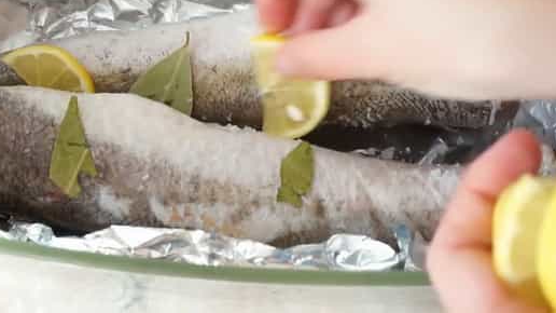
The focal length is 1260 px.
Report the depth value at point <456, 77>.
Its depth is about 20.8 in.
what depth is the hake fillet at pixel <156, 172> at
Approximately 27.4 in.
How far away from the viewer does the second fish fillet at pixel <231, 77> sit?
Roughly 29.3 in.
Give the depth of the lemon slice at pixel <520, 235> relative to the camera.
That's 19.3 in.
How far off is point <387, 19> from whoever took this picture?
21.0 in or so.
